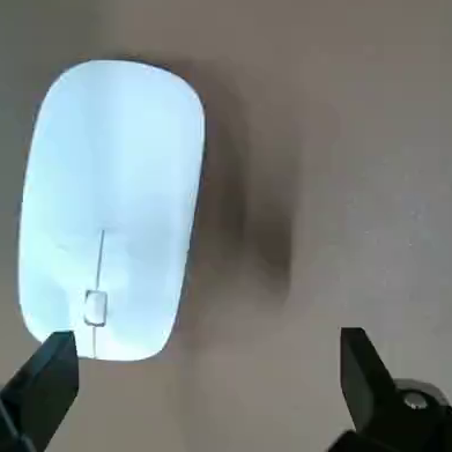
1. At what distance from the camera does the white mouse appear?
~151 mm
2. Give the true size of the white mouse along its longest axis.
~105 mm
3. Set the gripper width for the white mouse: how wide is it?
~58 mm
